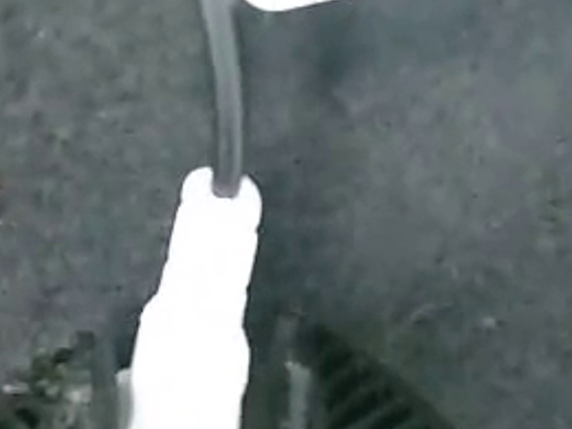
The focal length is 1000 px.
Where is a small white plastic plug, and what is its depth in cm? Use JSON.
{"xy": [188, 419], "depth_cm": 11.7}
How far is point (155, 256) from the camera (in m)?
0.12
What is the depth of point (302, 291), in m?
0.12
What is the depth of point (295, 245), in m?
0.12
